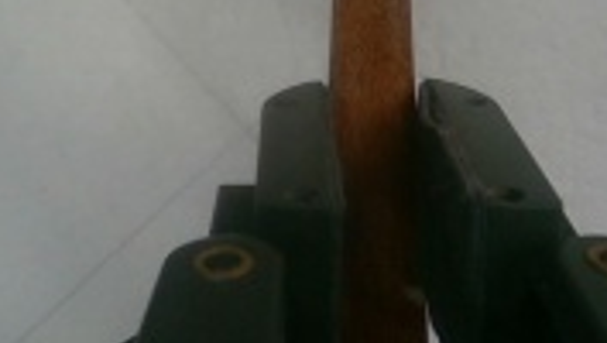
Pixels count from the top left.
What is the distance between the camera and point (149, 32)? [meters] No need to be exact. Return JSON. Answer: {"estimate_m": 0.18}
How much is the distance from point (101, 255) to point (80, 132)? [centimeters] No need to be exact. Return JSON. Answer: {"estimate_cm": 3}
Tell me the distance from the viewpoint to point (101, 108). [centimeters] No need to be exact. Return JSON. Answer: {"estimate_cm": 18}
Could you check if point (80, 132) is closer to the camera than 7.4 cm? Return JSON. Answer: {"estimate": false}
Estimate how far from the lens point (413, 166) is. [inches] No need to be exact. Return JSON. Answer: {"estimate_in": 4}
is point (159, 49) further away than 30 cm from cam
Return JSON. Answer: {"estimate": false}
